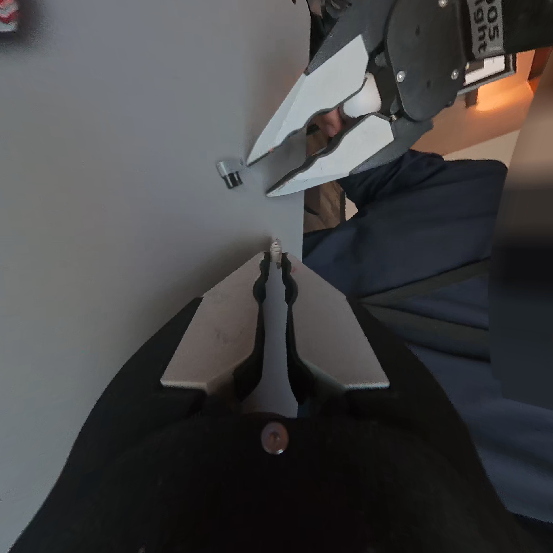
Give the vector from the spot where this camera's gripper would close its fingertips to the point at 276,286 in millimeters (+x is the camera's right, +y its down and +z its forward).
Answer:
(0, 23, 28)

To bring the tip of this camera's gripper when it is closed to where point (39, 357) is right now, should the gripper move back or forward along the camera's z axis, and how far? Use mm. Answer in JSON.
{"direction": "back", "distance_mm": 83}

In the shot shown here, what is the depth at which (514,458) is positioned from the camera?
19.3cm

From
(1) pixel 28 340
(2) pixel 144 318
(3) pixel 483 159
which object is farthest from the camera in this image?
(3) pixel 483 159

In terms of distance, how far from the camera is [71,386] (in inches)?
2.93

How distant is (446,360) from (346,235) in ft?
0.596

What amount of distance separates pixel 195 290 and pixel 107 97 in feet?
0.294

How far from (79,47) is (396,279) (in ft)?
0.982

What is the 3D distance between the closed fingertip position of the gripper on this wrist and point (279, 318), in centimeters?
5.4

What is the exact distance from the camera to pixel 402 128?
169mm

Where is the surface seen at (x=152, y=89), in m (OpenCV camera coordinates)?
(-0.062, -0.093, 0.115)

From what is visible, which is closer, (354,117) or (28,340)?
(28,340)

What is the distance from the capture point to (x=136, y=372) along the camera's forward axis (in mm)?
67

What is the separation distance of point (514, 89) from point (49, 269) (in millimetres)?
6361

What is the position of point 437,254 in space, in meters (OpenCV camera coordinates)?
(0.183, -0.025, 0.265)

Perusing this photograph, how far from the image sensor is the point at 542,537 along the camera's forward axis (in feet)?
0.603

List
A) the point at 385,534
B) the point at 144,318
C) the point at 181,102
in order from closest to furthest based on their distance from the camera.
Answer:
the point at 385,534
the point at 144,318
the point at 181,102

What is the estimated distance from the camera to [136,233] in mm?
99

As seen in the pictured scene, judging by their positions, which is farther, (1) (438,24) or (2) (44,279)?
(1) (438,24)

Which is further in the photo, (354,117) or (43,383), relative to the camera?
(354,117)

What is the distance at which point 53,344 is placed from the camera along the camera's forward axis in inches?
2.85

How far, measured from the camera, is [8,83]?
7.3cm

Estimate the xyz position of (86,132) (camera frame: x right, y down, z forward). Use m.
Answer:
(-0.073, -0.055, 0.089)

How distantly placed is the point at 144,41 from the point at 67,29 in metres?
0.038

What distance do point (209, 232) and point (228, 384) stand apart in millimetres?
89

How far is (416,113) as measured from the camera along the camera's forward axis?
164 millimetres

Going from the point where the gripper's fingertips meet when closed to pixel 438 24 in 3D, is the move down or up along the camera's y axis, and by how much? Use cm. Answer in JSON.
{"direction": "up", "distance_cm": 14.2}
